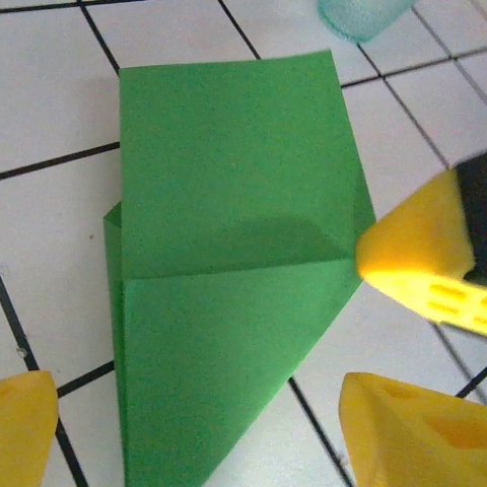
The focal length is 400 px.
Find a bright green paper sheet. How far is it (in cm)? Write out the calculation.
Location: (247, 205)
Endpoints: (226, 63), (254, 418)
Apparent span = sqrt((254 - 226)^2 + (418 - 63)^2) = 356 px
Actual span ≈ 15.1 cm
Depth = focal length * actual span / apparent span = 400 * 15.1 / 356 = 17.0 cm
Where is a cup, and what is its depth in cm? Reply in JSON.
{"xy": [357, 19], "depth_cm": 29.1}
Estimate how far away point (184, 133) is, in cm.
16.9
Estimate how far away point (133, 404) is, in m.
0.147
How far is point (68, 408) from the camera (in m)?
0.157
